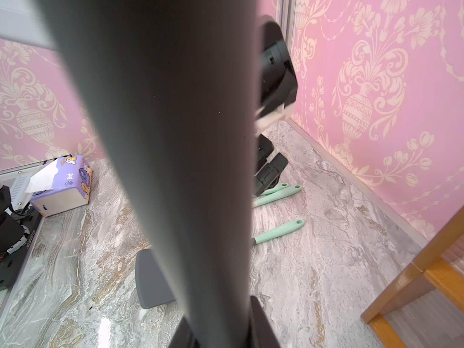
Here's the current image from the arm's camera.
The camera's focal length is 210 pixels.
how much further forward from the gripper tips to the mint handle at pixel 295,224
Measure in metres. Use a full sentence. The forward offset of the mint handle at pixel 295,224 from the gripper's fingertips along the gripper's axis is 0.284 m.
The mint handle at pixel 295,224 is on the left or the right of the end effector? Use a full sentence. Relative to my fingers, the mint handle at pixel 295,224 is on my right.
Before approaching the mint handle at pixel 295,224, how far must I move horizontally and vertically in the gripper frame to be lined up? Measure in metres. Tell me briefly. Shift 0.144 m right and 0.164 m down.
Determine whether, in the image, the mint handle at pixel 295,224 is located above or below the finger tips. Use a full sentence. The mint handle at pixel 295,224 appears above the finger tips in the image.
